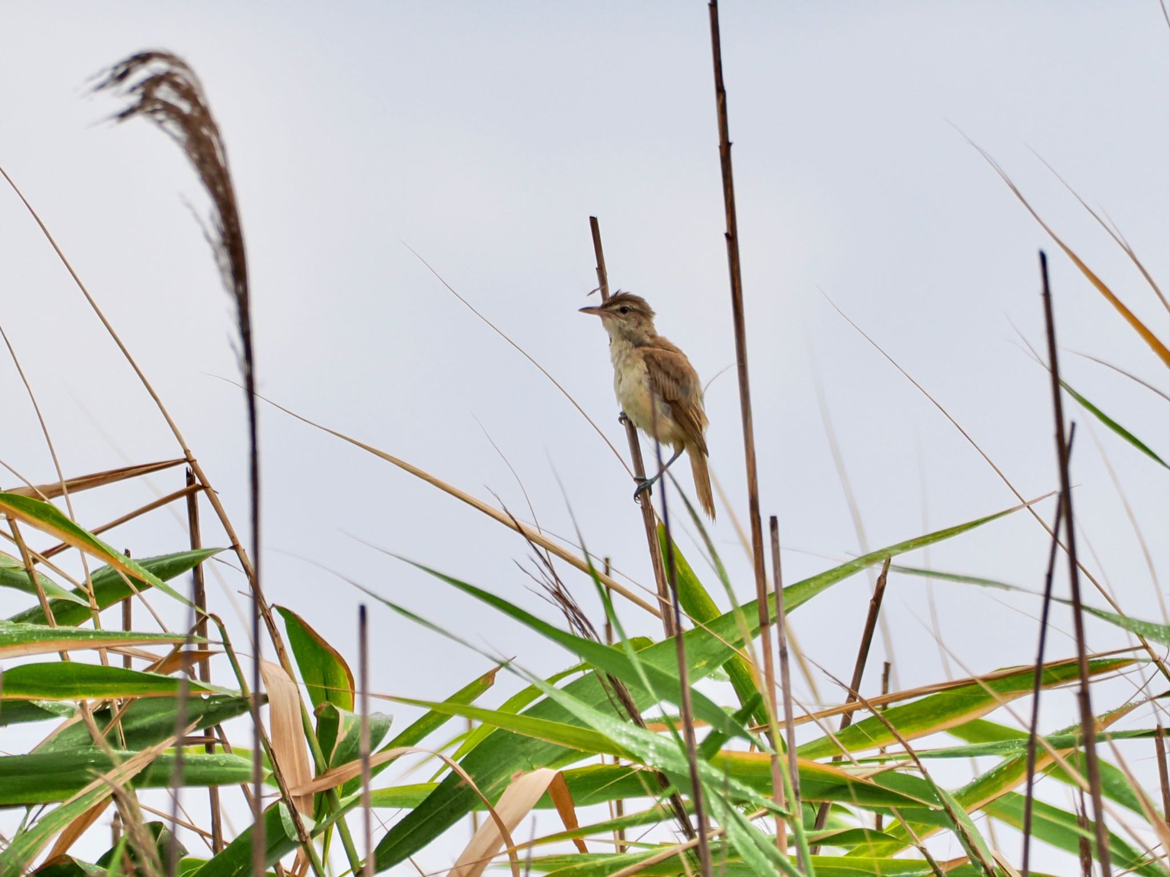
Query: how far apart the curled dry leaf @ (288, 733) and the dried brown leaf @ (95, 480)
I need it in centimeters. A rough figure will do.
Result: 26cm
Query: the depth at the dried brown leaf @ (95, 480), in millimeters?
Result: 1167mm
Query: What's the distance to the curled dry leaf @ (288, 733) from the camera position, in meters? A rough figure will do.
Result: 1.03m
